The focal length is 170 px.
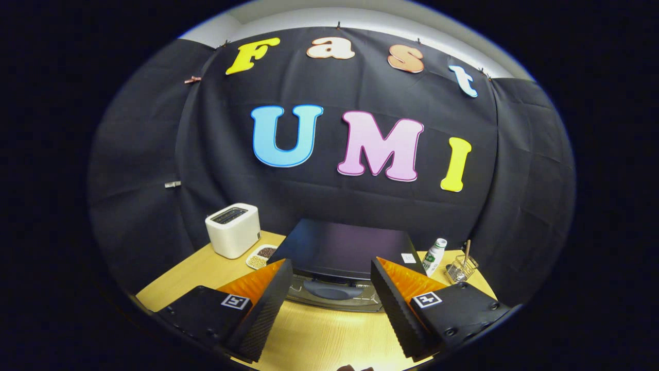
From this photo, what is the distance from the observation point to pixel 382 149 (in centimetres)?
67.2

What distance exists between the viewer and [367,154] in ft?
2.233

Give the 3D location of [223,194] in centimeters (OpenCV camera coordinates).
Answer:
(-58.7, 1.4, 75.8)

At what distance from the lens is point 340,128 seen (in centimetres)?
65.8

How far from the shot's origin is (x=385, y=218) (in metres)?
0.756

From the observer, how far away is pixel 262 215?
0.776 metres

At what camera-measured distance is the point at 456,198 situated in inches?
28.34

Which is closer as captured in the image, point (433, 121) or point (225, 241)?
point (225, 241)

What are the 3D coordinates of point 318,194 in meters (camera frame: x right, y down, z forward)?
(-0.068, 0.011, 0.738)

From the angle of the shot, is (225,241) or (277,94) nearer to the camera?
(225,241)

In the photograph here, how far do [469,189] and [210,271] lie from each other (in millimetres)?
1235

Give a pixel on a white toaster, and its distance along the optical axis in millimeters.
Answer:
[233,229], 471 millimeters

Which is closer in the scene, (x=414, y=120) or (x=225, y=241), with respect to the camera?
(x=225, y=241)

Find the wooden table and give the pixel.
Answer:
(319,334)

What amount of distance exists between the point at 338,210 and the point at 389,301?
66.6cm

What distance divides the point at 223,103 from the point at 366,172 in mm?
845

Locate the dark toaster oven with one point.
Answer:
[345, 252]

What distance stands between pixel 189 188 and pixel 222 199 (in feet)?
0.734

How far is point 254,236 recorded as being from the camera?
57.9cm

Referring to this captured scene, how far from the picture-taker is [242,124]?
661 millimetres
